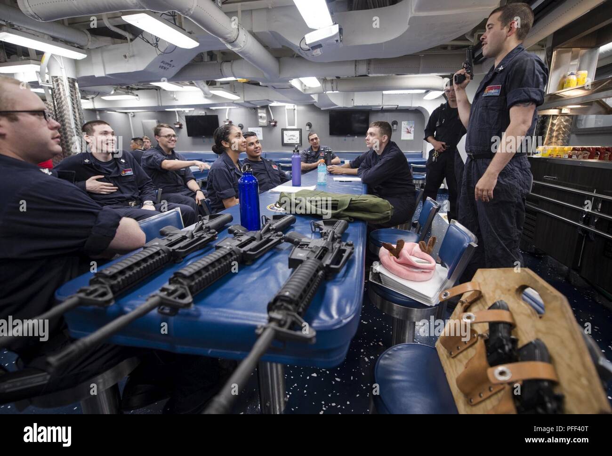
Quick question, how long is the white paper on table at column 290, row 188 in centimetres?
24cm
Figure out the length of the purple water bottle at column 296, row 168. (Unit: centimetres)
23cm
